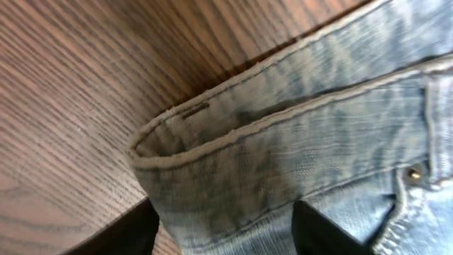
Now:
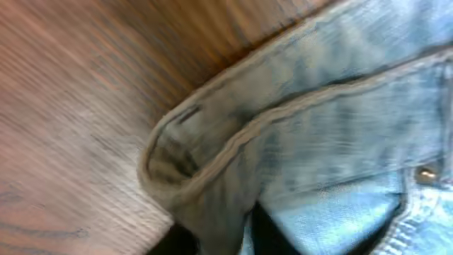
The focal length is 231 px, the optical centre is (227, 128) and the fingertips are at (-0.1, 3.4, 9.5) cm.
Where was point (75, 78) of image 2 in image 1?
[89, 82]
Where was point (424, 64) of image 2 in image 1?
[401, 75]
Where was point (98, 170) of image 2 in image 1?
[104, 167]
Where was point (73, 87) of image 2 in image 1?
[87, 91]
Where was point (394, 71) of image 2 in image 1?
[376, 80]
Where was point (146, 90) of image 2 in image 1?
[153, 94]
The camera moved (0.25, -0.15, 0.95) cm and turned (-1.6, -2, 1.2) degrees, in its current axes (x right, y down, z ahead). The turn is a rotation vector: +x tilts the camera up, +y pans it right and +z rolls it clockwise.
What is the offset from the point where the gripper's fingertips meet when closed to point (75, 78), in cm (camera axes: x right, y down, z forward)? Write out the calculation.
Same point in image 1: (89, 82)
Lens distortion: small
Without the rotation = (89, 82) rotated by (1.6, 2, -1.2) degrees = (98, 79)
Parallax in x = 98 − 75 = 23 px
Pixels from centre = 98 − 227 = -129 px
Depth = (focal length × move right − pixels from centre × move ahead) / parallax = (231 × 0.25 − (-129) × 0.95) / 23 = (57.75 − (-122.55)) / 23 = 180.3 / 23 = 7.8 cm
Right of the camera = (x − centre x) × depth / focal length = (75 − 227) × 7.8 / 231 = -5.1 cm
Down from the camera = (y − centre y) × depth / focal length = (78 − 128) × 7.8 / 231 = -1.7 cm
Offset = (right, down, depth) − fingertips = (-5.1, -1.7, 7.8) − (-0.1, 3.4, 9.5) = (-5.0, -5.1, -1.7) cm
Between the fingers? no
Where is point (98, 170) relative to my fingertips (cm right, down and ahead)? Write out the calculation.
Same point in image 1: (104, 167)
Lens distortion: small
Without the rotation = (104, 167) rotated by (1.6, 2, -1.2) degrees = (115, 162)
Parallax in x = 115 − 98 = 17 px
Pixels from centre = 115 − 227 = -112 px
Depth = (focal length × move right − pixels from centre × move ahead) / parallax = (231 × 0.25 − (-112) × 0.95) / 17 = (57.75 − (-106.4)) / 17 = 164.15 / 17 = 9.7 cm
Right of the camera = (x − centre x) × depth / focal length = (98 − 227) × 9.7 / 231 = -5.4 cm
Down from the camera = (y − centre y) × depth / focal length = (170 − 128) × 9.7 / 231 = 1.8 cm
Offset = (right, down, depth) − fingertips = (-5.4, 1.8, 9.7) − (-0.1, 3.4, 9.5) = (-5.3, -1.6, 0.2) cm
Between the fingers? no
